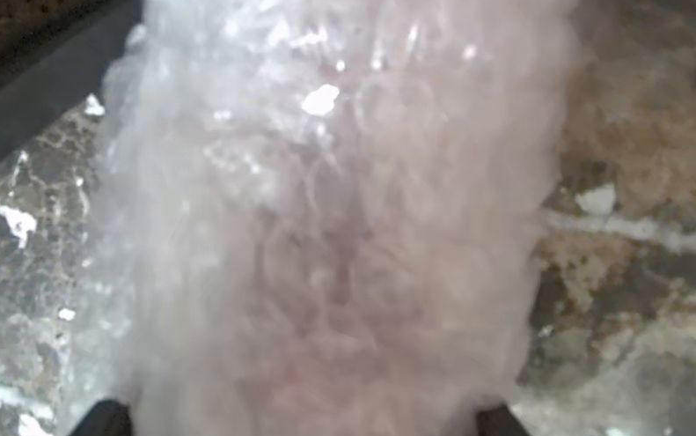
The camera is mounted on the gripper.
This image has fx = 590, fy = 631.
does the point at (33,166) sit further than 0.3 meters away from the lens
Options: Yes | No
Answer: No
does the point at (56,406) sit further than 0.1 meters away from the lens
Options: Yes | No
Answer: Yes
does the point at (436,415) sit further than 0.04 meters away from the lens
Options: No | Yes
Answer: Yes
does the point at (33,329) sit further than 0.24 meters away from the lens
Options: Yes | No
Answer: No
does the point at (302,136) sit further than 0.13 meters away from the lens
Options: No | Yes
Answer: No
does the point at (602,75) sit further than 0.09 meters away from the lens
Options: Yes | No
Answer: Yes
